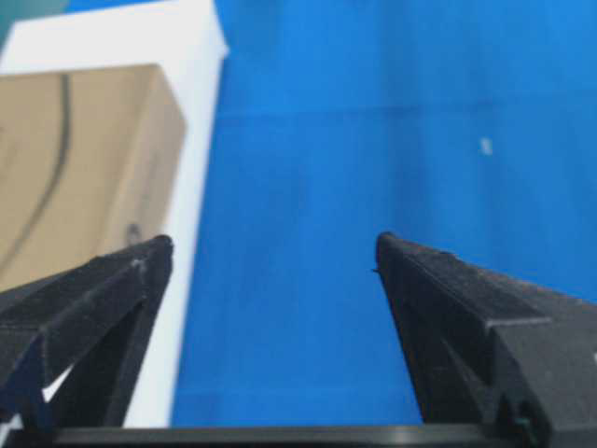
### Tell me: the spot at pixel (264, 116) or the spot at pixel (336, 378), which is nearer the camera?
the spot at pixel (336, 378)

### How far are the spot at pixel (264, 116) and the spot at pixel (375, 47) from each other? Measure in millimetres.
about 143 mm

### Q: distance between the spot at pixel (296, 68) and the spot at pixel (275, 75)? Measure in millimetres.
about 23 mm

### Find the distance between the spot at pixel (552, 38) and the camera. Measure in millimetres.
about 592 mm

